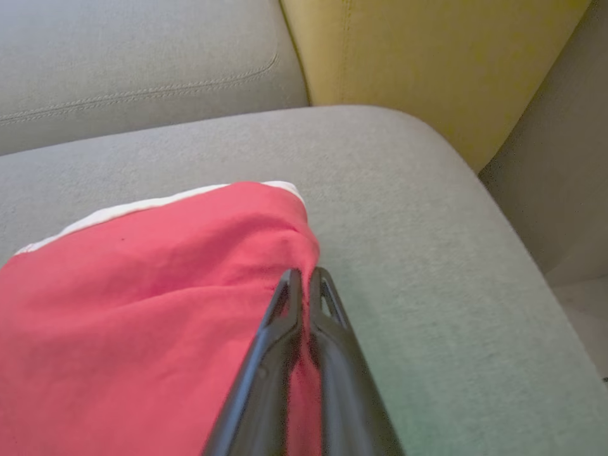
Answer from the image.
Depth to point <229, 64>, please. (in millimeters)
roughly 410 millimeters
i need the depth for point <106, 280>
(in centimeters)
roughly 15.5 centimeters
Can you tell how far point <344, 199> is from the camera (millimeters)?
roughly 231 millimeters
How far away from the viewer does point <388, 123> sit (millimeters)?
roughly 304 millimeters
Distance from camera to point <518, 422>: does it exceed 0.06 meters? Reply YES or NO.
YES
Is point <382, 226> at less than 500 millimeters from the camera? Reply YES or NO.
YES
